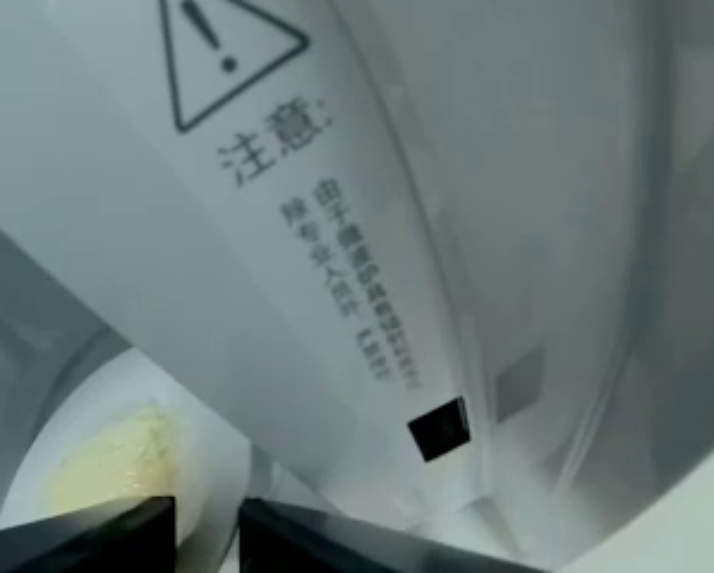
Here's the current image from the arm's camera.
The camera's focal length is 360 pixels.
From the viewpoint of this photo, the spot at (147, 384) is 5.2 inches away.
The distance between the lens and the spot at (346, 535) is 3.0 inches.
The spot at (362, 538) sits 2.9 inches from the camera.
